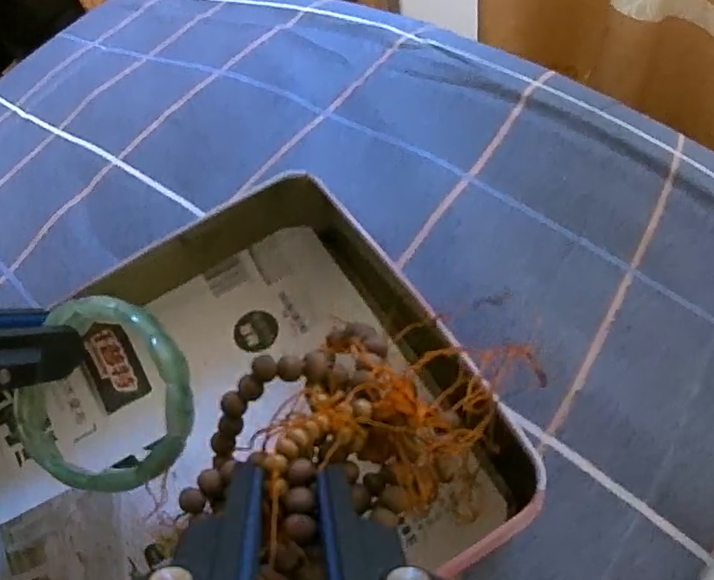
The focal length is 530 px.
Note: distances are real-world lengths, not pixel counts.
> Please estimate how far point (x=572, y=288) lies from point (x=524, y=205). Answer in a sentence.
The actual distance between point (x=572, y=288) and point (x=524, y=205) is close to 48 mm.
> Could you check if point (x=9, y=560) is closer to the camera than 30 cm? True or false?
true
